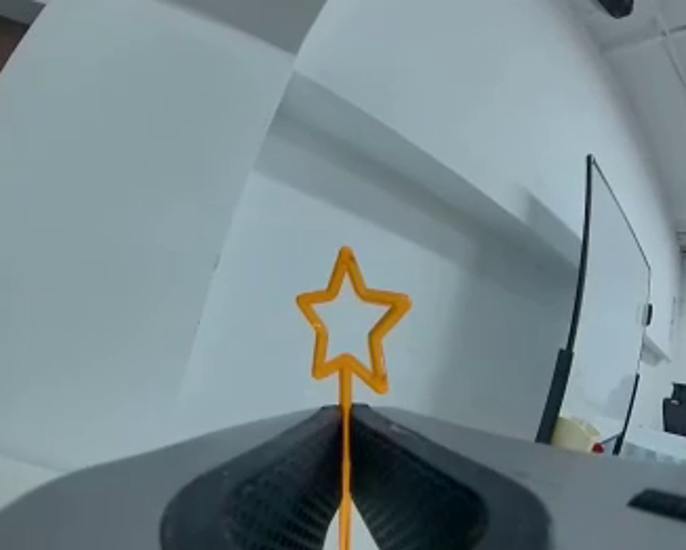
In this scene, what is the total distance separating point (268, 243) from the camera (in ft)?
2.111

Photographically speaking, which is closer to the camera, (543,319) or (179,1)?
(179,1)

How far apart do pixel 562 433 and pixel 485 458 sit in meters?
0.847

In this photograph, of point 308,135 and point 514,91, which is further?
point 514,91

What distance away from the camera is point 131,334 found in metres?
0.367

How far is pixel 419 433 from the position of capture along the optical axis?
0.087 meters

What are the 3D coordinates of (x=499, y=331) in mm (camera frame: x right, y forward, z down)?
(556, 1061, 206)

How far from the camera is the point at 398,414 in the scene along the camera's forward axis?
99mm

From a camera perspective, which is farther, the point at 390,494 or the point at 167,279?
the point at 167,279

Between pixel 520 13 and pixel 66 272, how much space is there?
1.569 metres

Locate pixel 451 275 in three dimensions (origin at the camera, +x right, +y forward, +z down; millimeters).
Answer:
(321, 915, 2)

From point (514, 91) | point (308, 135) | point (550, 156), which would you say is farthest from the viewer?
point (550, 156)

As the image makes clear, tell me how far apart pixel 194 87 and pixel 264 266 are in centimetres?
36.1

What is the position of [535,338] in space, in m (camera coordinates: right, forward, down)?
(0.798, 1.200, 0.269)

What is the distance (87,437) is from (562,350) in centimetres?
96.3

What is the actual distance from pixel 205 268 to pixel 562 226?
1131 millimetres

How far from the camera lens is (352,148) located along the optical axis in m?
0.719

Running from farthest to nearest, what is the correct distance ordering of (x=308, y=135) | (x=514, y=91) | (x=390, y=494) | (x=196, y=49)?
1. (x=514, y=91)
2. (x=308, y=135)
3. (x=196, y=49)
4. (x=390, y=494)

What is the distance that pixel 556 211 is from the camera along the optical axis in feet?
3.147

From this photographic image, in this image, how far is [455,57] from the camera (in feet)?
2.298

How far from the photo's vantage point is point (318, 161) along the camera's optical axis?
0.689 metres

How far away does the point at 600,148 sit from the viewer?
1.269m

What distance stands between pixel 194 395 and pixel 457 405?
2.602 ft
